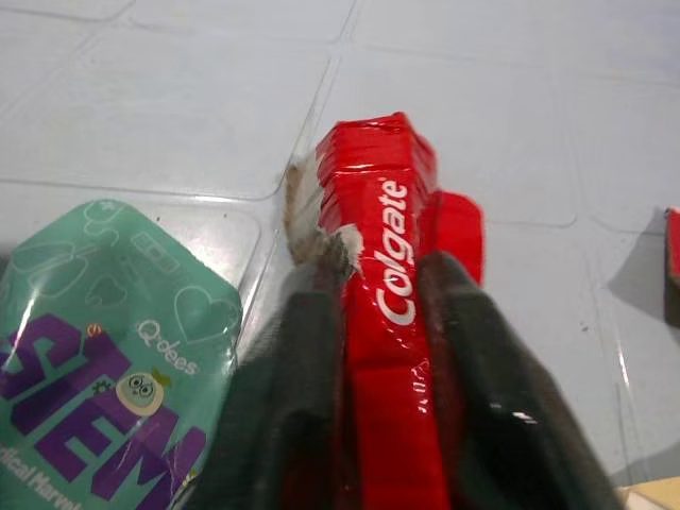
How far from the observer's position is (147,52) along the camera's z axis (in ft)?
0.657

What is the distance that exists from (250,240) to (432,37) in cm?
16.7

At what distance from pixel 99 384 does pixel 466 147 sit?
5.98 inches

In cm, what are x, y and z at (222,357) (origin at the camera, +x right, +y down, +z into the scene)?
(-2.9, 2.7, 10.9)

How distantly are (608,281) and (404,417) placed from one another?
10.2 centimetres

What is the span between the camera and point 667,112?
211mm

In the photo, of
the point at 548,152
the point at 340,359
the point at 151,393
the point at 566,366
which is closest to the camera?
the point at 340,359

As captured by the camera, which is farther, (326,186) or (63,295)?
(326,186)

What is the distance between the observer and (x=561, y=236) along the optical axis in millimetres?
150

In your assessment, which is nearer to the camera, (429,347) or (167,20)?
(429,347)

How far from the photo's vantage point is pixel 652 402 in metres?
0.116

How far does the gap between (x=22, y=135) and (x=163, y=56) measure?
7.1cm

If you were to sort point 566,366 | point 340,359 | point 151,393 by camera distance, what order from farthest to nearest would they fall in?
1. point 566,366
2. point 151,393
3. point 340,359

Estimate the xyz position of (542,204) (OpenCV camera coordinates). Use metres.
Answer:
(0.075, -0.017, 0.159)

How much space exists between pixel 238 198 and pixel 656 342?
0.139 metres

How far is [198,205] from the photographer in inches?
5.76

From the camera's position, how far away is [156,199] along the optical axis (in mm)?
147

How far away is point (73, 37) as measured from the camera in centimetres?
20.4

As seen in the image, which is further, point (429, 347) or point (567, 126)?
point (567, 126)

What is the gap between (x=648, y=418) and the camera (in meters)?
0.113

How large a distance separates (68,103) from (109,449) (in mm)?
147

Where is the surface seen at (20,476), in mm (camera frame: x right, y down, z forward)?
(-61, 43, 82)

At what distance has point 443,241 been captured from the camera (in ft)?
0.391
